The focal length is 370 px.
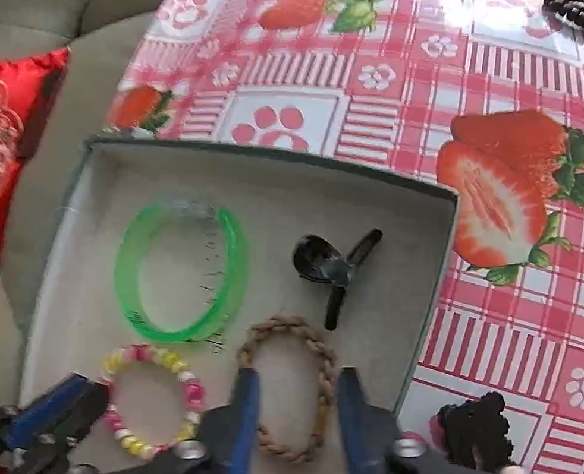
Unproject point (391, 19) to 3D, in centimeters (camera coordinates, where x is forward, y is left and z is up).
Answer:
(18.6, -5.7, 13.2)

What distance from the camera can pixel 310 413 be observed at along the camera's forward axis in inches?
5.43

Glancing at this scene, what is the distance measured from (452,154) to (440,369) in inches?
3.71

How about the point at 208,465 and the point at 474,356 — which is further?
the point at 474,356

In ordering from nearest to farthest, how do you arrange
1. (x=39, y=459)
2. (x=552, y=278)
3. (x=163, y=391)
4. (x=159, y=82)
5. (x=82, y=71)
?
(x=39, y=459) < (x=552, y=278) < (x=163, y=391) < (x=159, y=82) < (x=82, y=71)

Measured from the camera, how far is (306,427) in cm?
13.7

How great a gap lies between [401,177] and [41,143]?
56.6cm

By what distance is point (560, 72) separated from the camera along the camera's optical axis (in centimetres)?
14.1

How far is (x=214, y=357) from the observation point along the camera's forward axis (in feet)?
0.525

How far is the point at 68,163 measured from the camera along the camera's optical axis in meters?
0.413

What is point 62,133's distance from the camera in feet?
1.441

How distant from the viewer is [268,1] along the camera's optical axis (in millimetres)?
228

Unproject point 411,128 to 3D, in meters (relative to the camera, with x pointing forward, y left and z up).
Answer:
(0.163, -0.056, 0.053)

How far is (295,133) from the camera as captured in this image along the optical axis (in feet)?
0.605

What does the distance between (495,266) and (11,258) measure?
615 millimetres

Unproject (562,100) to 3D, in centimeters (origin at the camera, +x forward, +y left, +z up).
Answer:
(13.8, -13.3, 7.5)

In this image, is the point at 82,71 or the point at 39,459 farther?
the point at 82,71

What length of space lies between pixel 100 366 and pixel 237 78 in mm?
194

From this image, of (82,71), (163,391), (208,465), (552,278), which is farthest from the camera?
(82,71)

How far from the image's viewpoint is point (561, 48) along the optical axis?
14.4 centimetres

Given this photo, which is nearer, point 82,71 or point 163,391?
point 163,391

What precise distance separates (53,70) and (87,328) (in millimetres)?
557

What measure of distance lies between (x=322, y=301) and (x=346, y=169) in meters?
0.055
